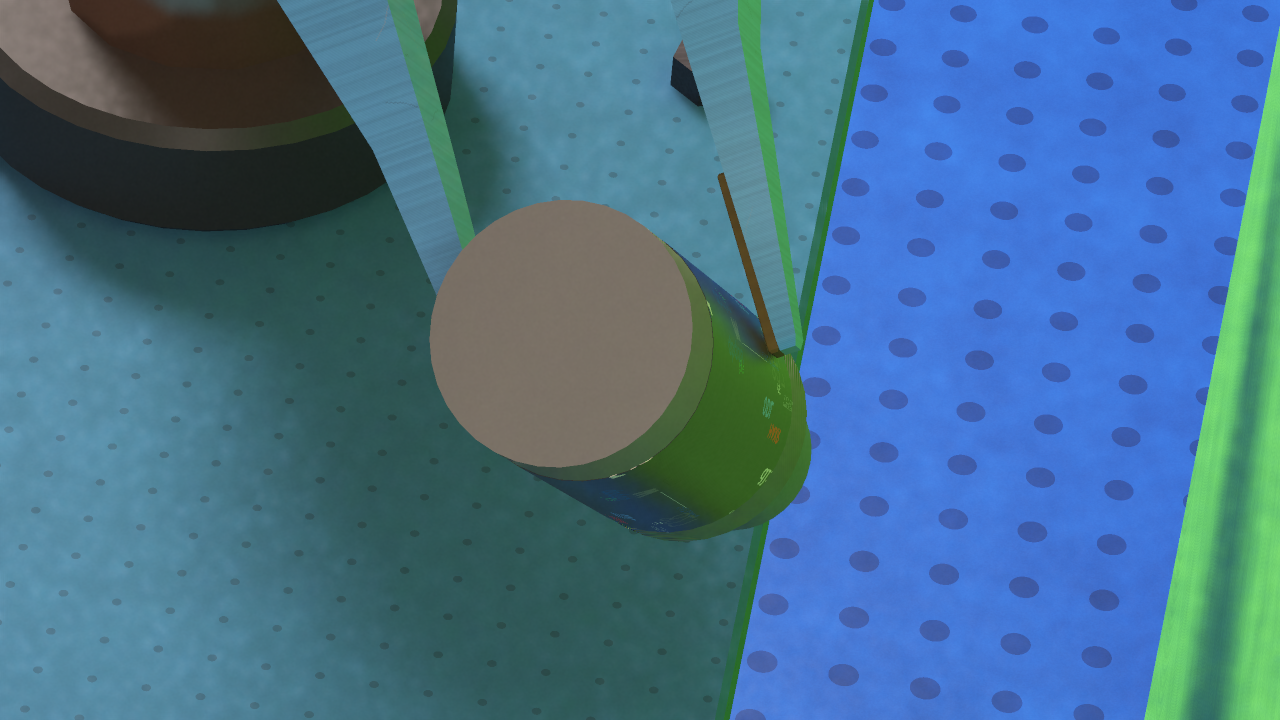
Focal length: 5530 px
1. Who's closer to the camera, the bottle @ 619,373 or the spot at 217,223?
the bottle @ 619,373
2. Which is at a greater distance from the camera, the spot at 990,49 or the spot at 13,164?
the spot at 990,49
3. Which one is more distant from the lens: the spot at 618,416 or the spot at 930,513?
the spot at 930,513
